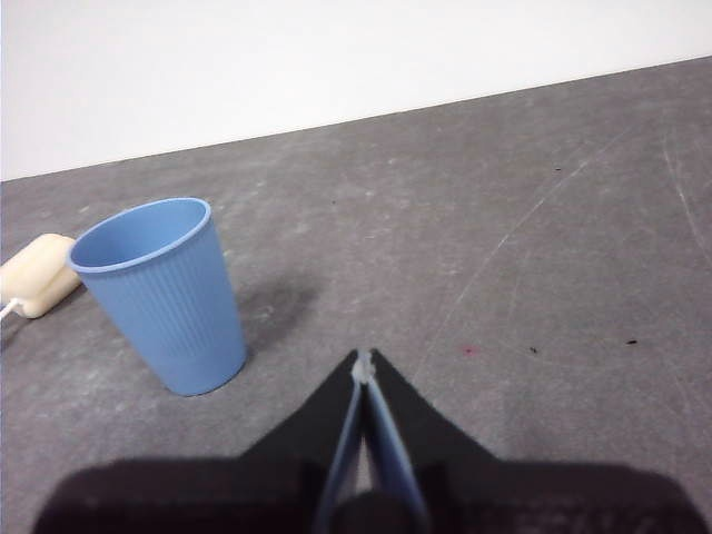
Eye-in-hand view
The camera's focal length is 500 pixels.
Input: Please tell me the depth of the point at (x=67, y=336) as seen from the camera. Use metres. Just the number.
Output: 0.41
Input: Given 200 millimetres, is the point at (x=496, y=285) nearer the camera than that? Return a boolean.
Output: false
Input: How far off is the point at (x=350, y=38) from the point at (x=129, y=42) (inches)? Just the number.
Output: 13
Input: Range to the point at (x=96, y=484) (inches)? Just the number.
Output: 2
